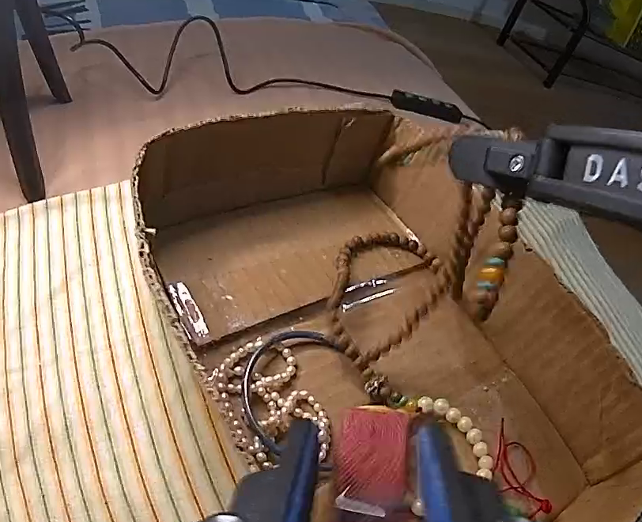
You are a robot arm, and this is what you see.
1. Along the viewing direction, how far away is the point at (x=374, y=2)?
About 1669 millimetres.
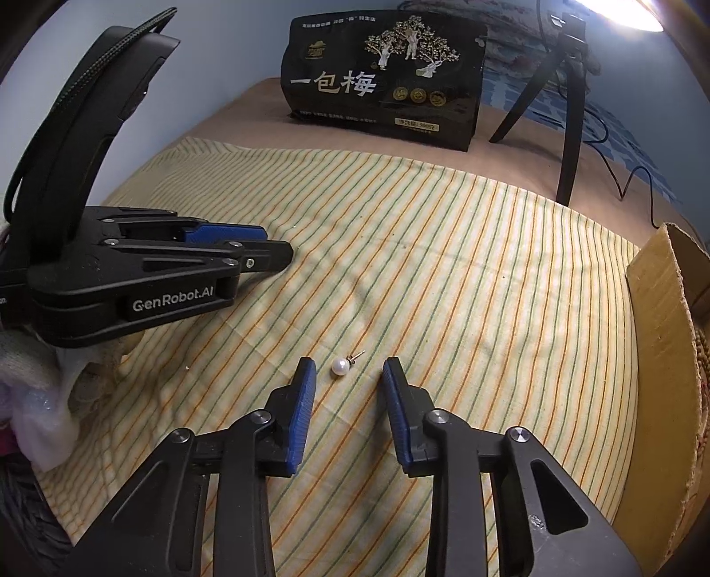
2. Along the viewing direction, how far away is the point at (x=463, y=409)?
About 110 millimetres.
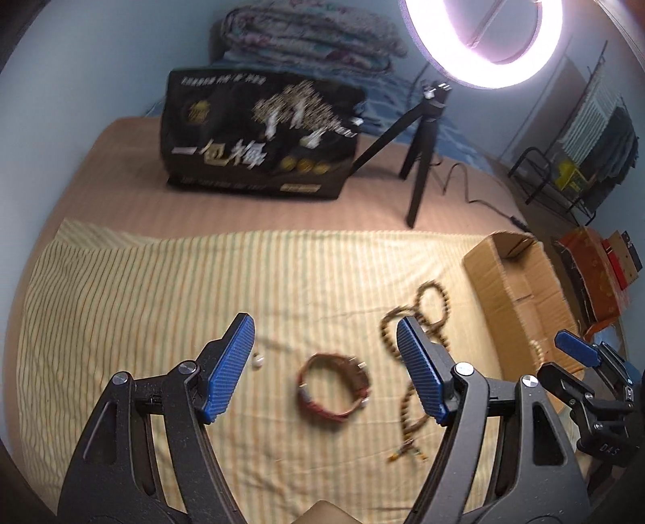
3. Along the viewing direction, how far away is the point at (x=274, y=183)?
About 283 millimetres.
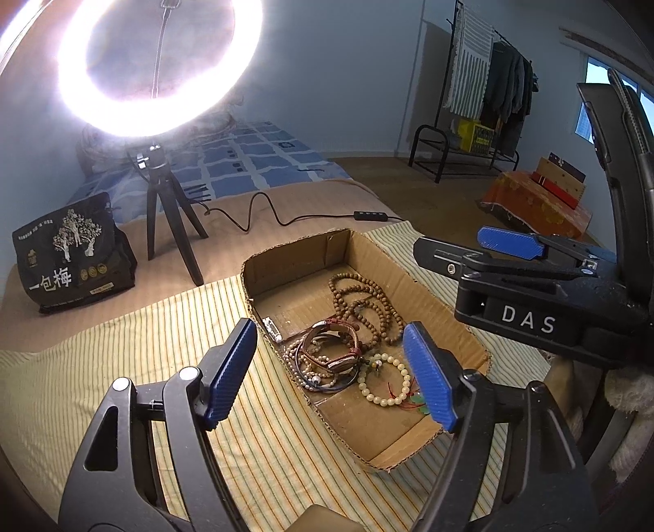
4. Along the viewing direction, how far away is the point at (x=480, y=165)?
About 2359 millimetres.
